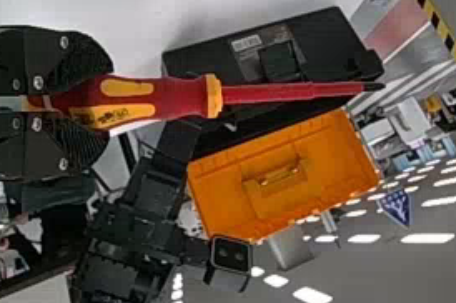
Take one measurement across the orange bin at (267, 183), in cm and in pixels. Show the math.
Physical size: about 35.9 cm
Edges: (198, 210), (365, 150)
Size in the image = sqrt((365 - 198)^2 + (210 - 150)^2) = 177 px
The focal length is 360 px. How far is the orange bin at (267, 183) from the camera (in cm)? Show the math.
Depth = focal length * physical size / size in the image = 360 * 35.9 / 177 = 73.0 cm
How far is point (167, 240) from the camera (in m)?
0.374
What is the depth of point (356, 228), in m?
8.332
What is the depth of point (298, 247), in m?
7.745
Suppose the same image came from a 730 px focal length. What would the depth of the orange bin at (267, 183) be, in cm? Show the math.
Depth = focal length * physical size / size in the image = 730 * 35.9 / 177 = 148.1 cm
